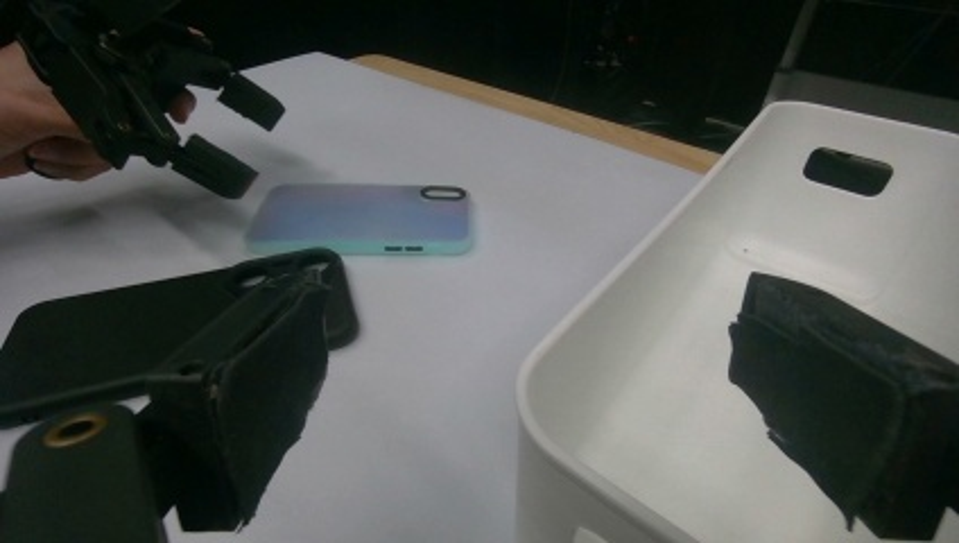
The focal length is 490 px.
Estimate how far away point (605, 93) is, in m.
1.82
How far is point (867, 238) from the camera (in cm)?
27.8
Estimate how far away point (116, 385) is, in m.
0.22
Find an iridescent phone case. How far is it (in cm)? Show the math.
Location: (360, 218)
Opposite edges: (254, 219), (471, 219)
Size in pixels = 471 - 254 = 217 px
True size ≈ 15.1 cm
Distance = focal length · true size / size in pixels = 490 · 15.1 / 217 = 34.1 cm
